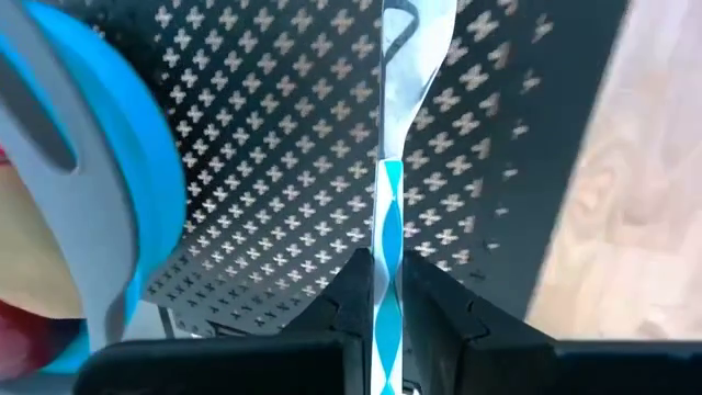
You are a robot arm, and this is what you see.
What distance is the spot at 542,267 from the camera at (centimetres)? Leave out the unit.

13.5

Which is at a greater distance from the camera, the thin blue-and-white stick at pixel 393,207 or the spot at 182,234?

spot at 182,234

Distance of the spot at 344,54 from the lens (centimetres)? Leave out the unit.

12.4

What distance separates the spot at 144,31 from the camera (centimetres)? Leave out the unit.

14.3

Is the spot at 302,234 in excess of 39 centimeters from the lens? (yes/no)

no

Tell me if the spot at 506,41 is beyond 7 centimeters from the camera. (yes/no)

yes

Judging from the image, how far is the spot at 182,234 from the thin blue-and-white stick at pixel 393,207 (centimetres)? Leave out the unit.

13.3

